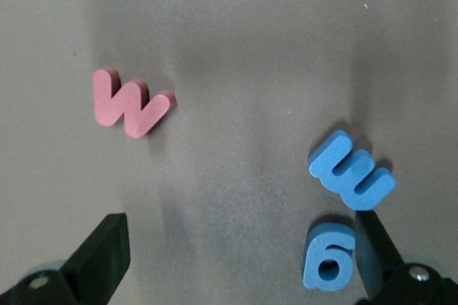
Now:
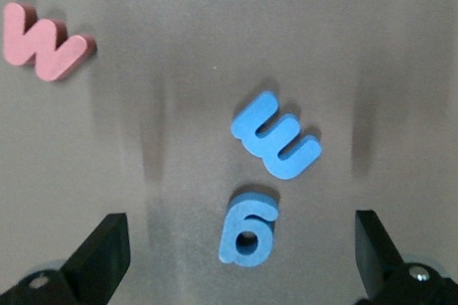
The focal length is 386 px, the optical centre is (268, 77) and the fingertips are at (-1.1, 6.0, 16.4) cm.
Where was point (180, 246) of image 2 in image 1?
[264, 275]
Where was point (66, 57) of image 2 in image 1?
[151, 115]
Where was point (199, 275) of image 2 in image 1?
[284, 299]
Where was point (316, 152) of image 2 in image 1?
[390, 185]
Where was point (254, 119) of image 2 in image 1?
[331, 159]
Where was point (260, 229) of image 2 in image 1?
[341, 257]
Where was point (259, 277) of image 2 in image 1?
[341, 300]
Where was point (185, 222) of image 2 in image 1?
[268, 253]
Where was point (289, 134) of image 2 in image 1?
[364, 170]
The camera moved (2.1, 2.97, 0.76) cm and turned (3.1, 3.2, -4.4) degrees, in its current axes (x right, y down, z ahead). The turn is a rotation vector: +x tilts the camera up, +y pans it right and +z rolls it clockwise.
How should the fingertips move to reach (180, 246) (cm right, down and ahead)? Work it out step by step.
Match in image 1: (264, 275)
Lens distortion: small
With the camera's turn undone = (264, 275) rotated by (-3.1, -3.2, 4.4) degrees = (225, 301)
Parallax in y = 301 - 246 = 55 px
Pixels from centre = 301 - 77 = 224 px
Depth = (focal length · move down - pixels from centre · move ahead) / parallax = (386 · 2.97 - 224 · 0.76) / 55 = (1146.42 - 170.24) / 55 = 976.18 / 55 = 17.7 cm
Right of the camera = (x - centre x) · depth / focal length = (180 - 268) · 17.7 / 386 = -4.0 cm
Down from the camera = (y - centre y) · depth / focal length = (246 - 77) · 17.7 / 386 = 7.7 cm
Offset = (right, down, depth) - fingertips = (-4.0, 7.7, 17.7) - (-1.1, 6.0, 16.4) = (-2.9, 1.7, 1.3) cm
Is that point where the fingertips would close? no
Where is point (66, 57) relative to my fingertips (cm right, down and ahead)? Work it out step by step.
Match in image 1: (151, 115)
Lens distortion: small
With the camera's turn undone = (151, 115) rotated by (-3.1, -3.2, 4.4) degrees = (123, 127)
Parallax in y = 127 - 57 = 70 px
Pixels from centre = 127 - 77 = 50 px
Depth = (focal length · move down - pixels from centre · move ahead) / parallax = (386 · 2.97 - 50 · 0.76) / 70 = (1146.42 - 38) / 70 = 1108.42 / 70 = 15.8 cm
Right of the camera = (x - centre x) · depth / focal length = (66 - 268) · 15.8 / 386 = -8.3 cm
Down from the camera = (y - centre y) · depth / focal length = (57 - 77) · 15.8 / 386 = -0.8 cm
Offset = (right, down, depth) - fingertips = (-8.3, -0.8, 15.8) - (-1.1, 6.0, 16.4) = (-7.2, -6.8, -0.6) cm
Is that point where the fingertips would close? no
